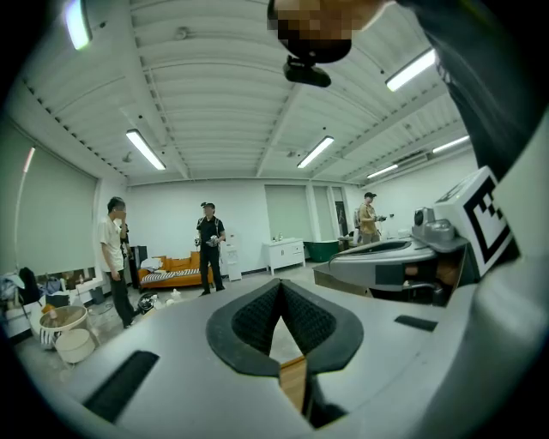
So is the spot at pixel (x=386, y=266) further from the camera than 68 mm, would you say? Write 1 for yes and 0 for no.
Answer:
1
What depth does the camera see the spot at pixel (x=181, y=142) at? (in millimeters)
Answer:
1863 mm
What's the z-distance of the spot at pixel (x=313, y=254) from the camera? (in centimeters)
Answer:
356.4 cm
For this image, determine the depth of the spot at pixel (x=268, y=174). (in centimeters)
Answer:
365.3 cm
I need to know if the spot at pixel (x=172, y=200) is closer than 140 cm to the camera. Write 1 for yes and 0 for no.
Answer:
0
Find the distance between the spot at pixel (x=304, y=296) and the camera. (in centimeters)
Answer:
8.0 cm
